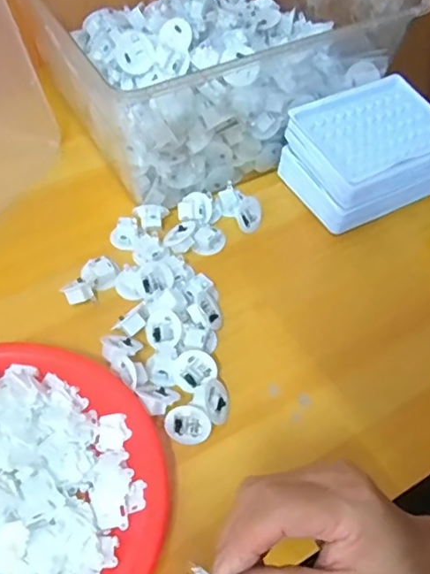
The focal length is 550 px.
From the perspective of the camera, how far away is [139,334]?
1.449 feet

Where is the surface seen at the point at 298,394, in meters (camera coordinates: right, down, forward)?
(0.065, 0.083, 0.422)

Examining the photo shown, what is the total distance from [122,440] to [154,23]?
40.0cm

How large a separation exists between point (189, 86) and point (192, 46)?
0.041 metres

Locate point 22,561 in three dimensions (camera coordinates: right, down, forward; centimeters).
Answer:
(-11.6, 16.5, 32.2)

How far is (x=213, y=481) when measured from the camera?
15.00 inches

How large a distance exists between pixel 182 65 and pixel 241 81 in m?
0.052

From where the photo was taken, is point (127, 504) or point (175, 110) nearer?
point (127, 504)

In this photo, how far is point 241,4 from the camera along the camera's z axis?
658 millimetres

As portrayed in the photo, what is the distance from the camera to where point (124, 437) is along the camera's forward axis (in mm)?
379

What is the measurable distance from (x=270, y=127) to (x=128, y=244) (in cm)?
16.8

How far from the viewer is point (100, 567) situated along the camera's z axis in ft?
1.093

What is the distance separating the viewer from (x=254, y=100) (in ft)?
1.601

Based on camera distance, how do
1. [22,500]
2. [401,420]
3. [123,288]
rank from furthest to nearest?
[123,288] > [401,420] > [22,500]

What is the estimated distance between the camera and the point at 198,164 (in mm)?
511

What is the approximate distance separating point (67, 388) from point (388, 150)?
338mm

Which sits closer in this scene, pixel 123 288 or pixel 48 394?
pixel 48 394

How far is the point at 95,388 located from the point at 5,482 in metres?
0.090

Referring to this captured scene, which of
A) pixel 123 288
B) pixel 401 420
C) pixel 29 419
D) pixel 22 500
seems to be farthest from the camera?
pixel 123 288

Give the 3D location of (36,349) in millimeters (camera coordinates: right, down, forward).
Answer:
(-135, 48, 416)

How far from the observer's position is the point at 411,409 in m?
0.432

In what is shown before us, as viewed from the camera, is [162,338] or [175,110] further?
[175,110]

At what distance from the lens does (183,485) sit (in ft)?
1.239
